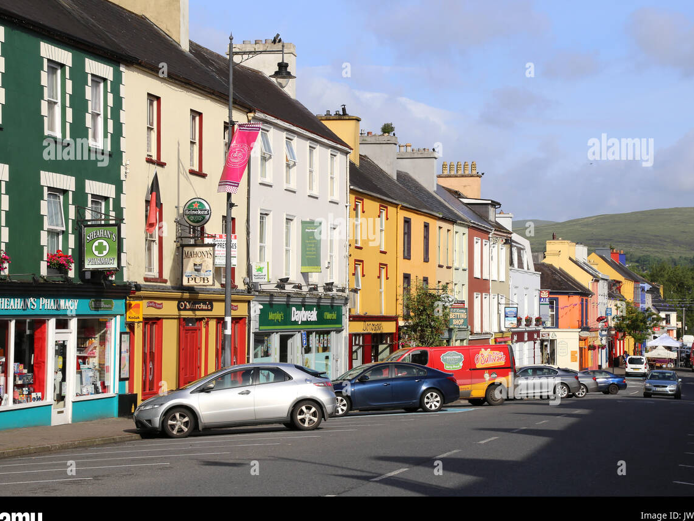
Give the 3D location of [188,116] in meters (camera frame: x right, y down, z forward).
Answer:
(-4.99, -4.53, 29.88)

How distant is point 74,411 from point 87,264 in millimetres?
3831

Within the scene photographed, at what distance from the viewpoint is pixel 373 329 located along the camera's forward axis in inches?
1785

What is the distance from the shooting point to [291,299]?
121ft

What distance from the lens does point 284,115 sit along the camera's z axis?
123ft

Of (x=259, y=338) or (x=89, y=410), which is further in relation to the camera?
(x=259, y=338)

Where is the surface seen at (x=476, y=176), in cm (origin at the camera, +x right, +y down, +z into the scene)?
(921, -598, 6773)

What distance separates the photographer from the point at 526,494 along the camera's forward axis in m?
11.8

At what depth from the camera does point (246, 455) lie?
16540 millimetres

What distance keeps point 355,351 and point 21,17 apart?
25443 mm

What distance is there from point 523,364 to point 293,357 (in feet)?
124

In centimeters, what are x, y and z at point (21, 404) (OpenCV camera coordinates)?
(-769, 340, 2243)

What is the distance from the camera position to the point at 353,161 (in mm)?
47645

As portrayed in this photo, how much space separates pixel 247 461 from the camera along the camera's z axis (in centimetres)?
1559

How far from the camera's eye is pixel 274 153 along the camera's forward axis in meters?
36.0

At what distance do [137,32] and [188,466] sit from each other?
1923 cm

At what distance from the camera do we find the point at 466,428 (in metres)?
22.2

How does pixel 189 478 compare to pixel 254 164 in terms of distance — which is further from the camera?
pixel 254 164

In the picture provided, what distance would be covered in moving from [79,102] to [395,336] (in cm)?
2652

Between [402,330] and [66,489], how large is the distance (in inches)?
1419
